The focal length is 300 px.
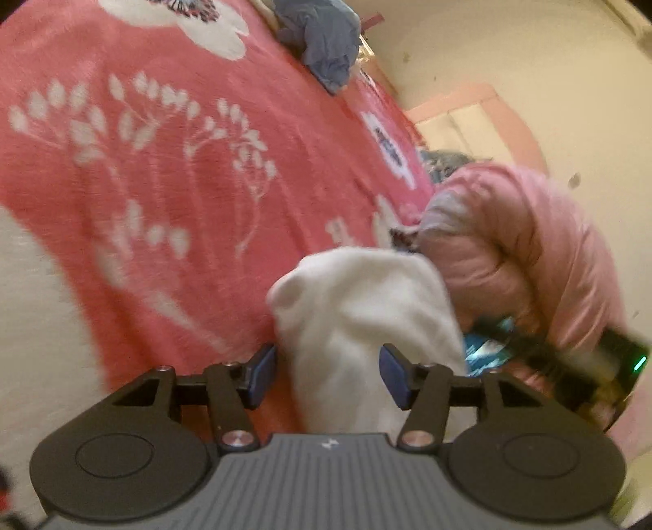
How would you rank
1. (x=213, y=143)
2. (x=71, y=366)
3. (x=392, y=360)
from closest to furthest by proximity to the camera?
(x=71, y=366), (x=392, y=360), (x=213, y=143)

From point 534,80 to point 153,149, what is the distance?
1.765 m

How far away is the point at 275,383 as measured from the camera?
159 mm

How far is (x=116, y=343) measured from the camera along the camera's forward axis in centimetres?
9.7

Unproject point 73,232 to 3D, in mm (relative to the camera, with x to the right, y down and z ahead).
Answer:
(-101, -21, 91)

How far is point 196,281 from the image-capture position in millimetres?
139

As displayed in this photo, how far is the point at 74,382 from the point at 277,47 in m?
0.487

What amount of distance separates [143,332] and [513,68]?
6.047ft

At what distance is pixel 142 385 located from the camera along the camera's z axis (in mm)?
80

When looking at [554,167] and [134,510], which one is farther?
[554,167]

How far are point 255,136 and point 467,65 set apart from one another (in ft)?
5.455

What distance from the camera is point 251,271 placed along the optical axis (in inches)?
6.76

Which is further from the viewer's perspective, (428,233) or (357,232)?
(428,233)

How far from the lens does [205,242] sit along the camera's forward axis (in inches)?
5.94

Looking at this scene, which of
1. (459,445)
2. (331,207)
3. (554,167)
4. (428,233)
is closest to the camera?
(459,445)

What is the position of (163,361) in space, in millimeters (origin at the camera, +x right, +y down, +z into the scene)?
(-67, 32, 111)

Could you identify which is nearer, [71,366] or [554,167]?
[71,366]

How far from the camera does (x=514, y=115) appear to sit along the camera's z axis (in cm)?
110.6

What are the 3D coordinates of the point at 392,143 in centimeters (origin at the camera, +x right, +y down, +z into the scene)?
(17.6, -37.6, 75.4)

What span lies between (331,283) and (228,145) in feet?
0.403

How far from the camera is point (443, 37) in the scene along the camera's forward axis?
4.122 feet

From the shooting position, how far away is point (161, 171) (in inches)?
5.46

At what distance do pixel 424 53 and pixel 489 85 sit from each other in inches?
17.79
